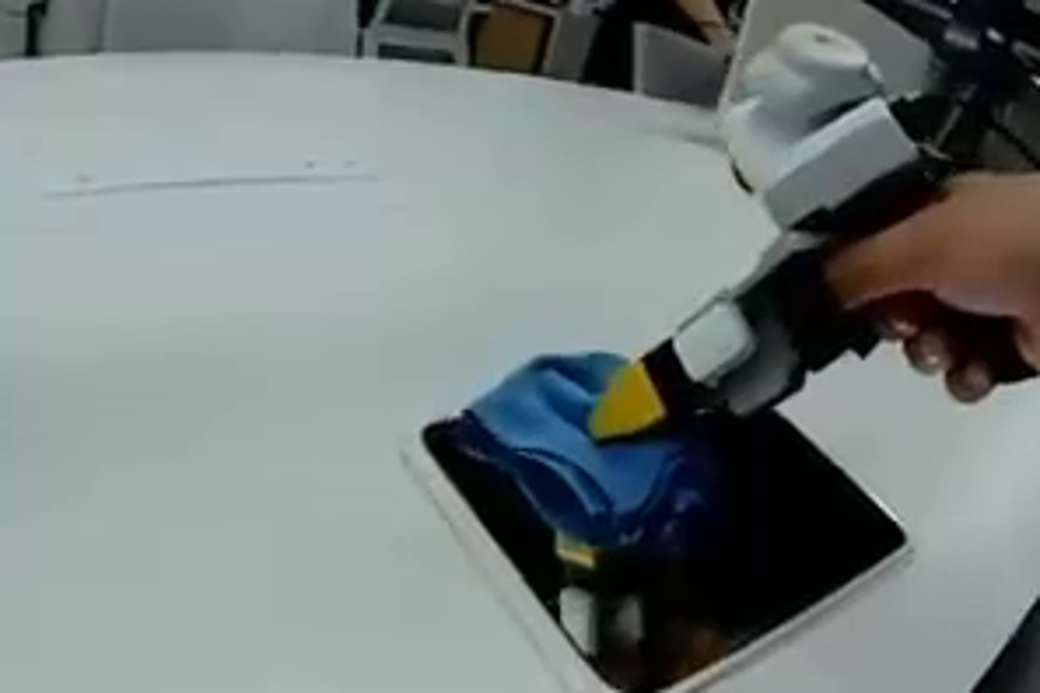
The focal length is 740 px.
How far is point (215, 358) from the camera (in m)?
0.381
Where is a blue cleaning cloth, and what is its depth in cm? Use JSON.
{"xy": [621, 498], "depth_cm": 30.2}
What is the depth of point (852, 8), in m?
1.027
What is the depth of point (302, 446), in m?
0.337
